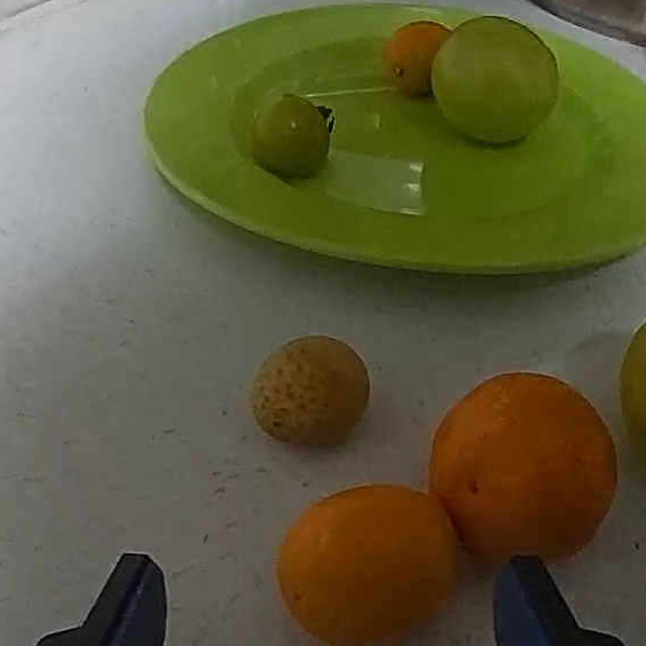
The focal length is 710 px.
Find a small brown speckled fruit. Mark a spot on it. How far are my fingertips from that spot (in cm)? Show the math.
Where the fingertips would meet: at (327, 571), depth ≈ 13.1 cm
Small brown speckled fruit: at (308, 393), depth ≈ 15.9 cm
Forward = object depth − fingertip depth = 15.9 − 13.1 = 2.8 cm
Right of the fingertips ≈ -0.4 cm
Down from the fingertips ≈ -3.3 cm
Distance = √(forward² + right² + down²) = √(2.8² + (-0.4)² + (-3.3)²) = 4.3 cm
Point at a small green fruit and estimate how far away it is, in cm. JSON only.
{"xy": [493, 68], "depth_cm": 23.2}
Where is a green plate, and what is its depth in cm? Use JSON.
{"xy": [607, 176], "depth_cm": 24.1}
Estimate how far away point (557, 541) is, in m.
0.132
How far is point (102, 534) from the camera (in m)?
0.156
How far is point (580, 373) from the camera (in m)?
0.189
